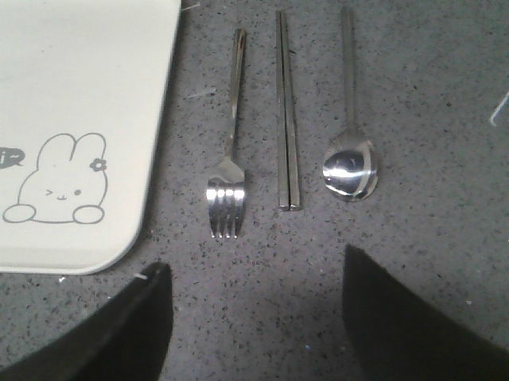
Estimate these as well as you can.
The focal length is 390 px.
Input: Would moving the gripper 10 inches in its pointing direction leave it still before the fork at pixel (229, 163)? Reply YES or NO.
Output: NO
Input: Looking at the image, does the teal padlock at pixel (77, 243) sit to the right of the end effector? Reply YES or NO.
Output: not in view
